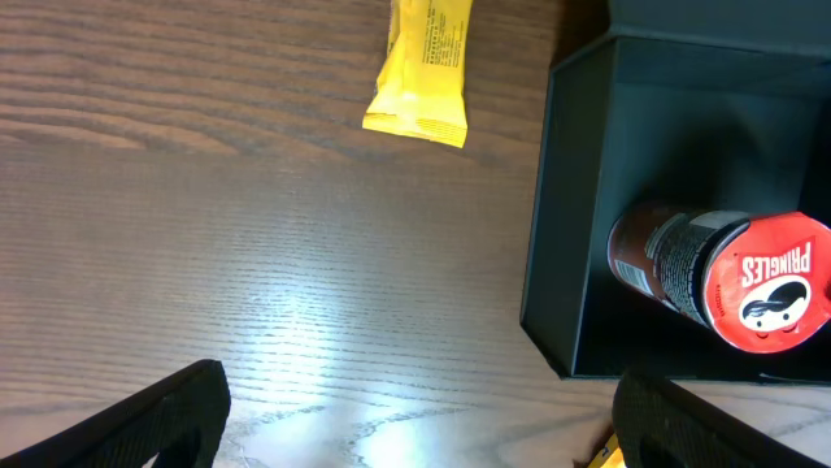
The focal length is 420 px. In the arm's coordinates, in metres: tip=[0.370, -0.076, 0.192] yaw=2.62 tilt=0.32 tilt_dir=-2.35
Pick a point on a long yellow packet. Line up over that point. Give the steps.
Long yellow packet: pixel (417, 108)
Going straight down, the gripper lands at: (393, 241)
Offset right in the picture ≈ 0.015 m
Offset up in the picture ≈ 0.087 m
Picture right, in the arm's axes = (cos(yaw), sin(yaw)) = (cos(2.62), sin(2.62)) = (-0.867, 0.498)
Picture up, in the arm's axes = (-sin(yaw), cos(yaw)) = (-0.498, -0.867)
Move = offset right × picture right + offset up × picture up = 0.015 × (-0.867, 0.498) + 0.087 × (-0.498, -0.867) = (-0.056, -0.068) m
New position = tip + move = (0.370, -0.076) + (-0.056, -0.068) = (0.314, -0.144) m
Distance to move = √((-0.056)² + (-0.068)²) = 0.088 m
Lined up before the move (within 0.02 m)? 0.088 ≥ 0.02, so no
